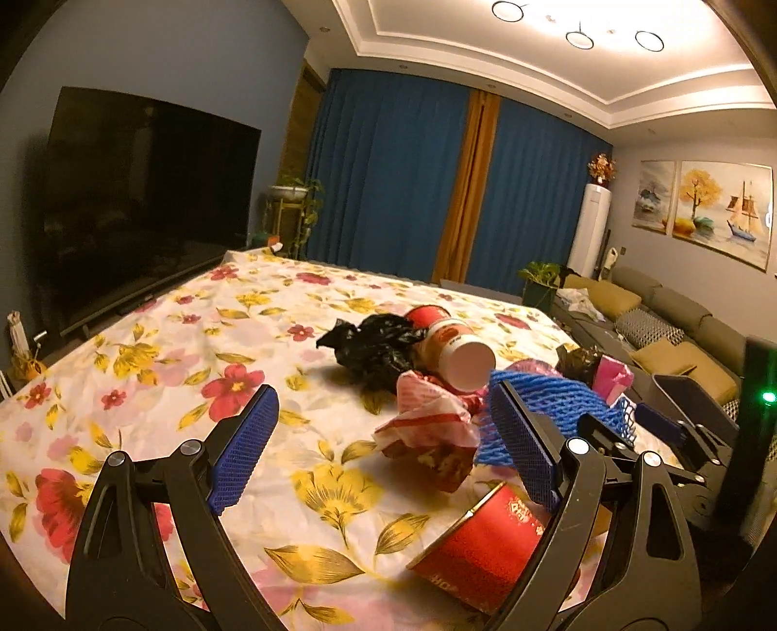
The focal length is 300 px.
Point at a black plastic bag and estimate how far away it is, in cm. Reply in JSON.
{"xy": [376, 349], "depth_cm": 29.9}
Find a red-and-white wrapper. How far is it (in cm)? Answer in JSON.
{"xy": [432, 430], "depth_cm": 19.2}
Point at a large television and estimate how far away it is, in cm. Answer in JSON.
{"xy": [146, 191], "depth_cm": 84.2}
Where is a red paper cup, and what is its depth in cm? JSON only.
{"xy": [500, 533], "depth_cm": 11.3}
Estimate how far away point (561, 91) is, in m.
2.140
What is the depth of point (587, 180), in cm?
279.6
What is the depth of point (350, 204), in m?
3.231
